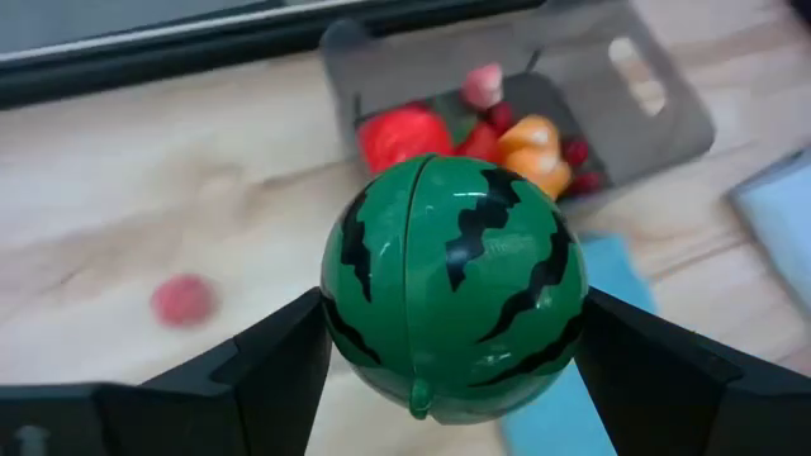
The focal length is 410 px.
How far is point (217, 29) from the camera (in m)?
0.288
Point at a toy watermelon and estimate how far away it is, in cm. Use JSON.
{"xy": [454, 286], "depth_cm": 7.6}
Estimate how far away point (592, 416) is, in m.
0.237
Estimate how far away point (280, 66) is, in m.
0.301
